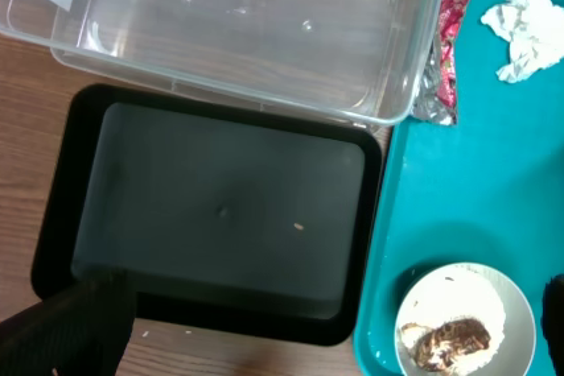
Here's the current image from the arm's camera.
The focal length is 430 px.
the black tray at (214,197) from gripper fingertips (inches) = 13
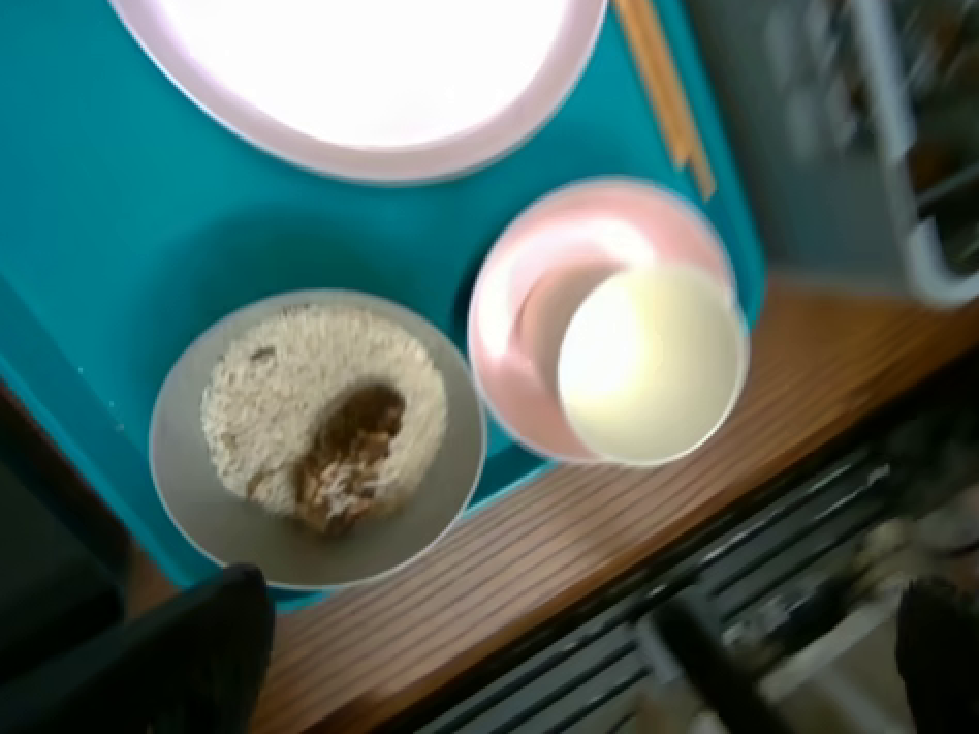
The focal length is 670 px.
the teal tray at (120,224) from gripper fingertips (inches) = 10
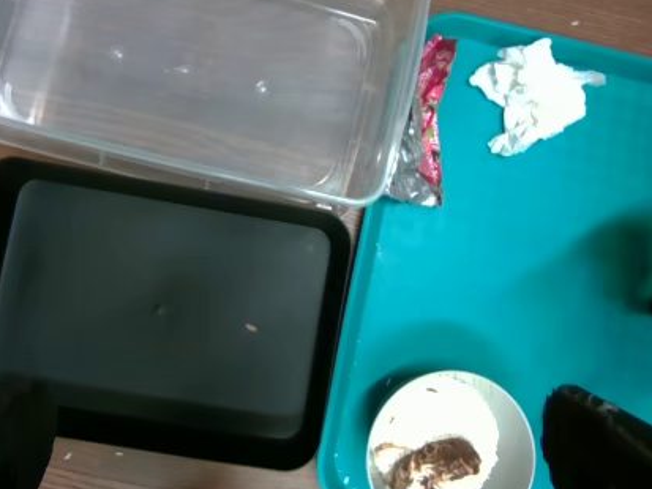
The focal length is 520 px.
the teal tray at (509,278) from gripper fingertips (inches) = 14
